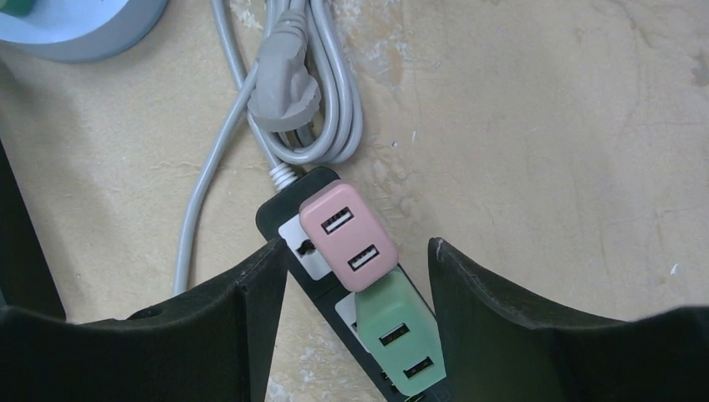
(1) Would reaching the black power strip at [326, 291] require the gripper fingertips to move farther than 3 centimeters in a straight line? Yes or no?
Solution: yes
(2) Would the dusty-pink square USB plug be too far away for the gripper fingertips to reach if they can move at most 3 centimeters in a straight line? Yes or no?
Solution: no
